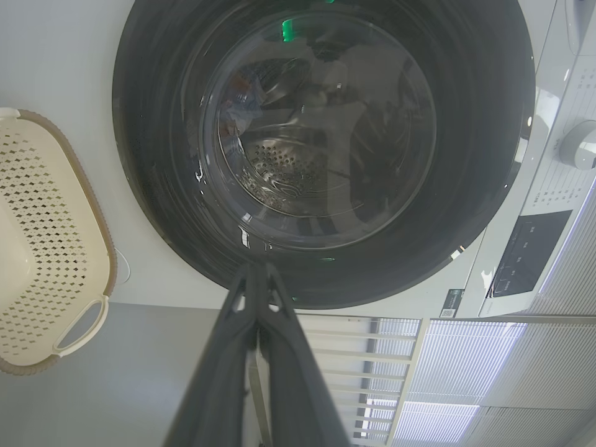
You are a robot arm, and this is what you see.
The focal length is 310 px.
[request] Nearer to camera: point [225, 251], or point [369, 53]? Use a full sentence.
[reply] Between point [369, 53] and point [225, 251], the nearer to the camera turns out to be point [369, 53].
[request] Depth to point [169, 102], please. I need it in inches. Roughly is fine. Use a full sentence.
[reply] The range from the camera to point [169, 102] is 14 inches.
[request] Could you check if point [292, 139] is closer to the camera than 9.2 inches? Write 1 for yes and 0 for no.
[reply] 0
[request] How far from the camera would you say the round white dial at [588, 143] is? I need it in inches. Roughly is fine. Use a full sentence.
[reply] From the viewpoint of this photo, the round white dial at [588, 143] is 14 inches away.
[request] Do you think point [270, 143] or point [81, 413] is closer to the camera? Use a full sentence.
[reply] Comparing point [270, 143] with point [81, 413], the nearer to the camera is point [270, 143].
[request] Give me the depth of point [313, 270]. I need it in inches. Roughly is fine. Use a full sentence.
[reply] Point [313, 270] appears at a camera distance of 18 inches.
